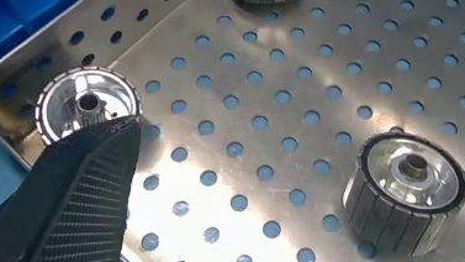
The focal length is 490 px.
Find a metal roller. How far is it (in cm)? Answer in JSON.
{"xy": [403, 198], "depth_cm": 16.1}
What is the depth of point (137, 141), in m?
0.10
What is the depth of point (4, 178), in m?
0.19
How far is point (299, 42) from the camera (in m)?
0.23
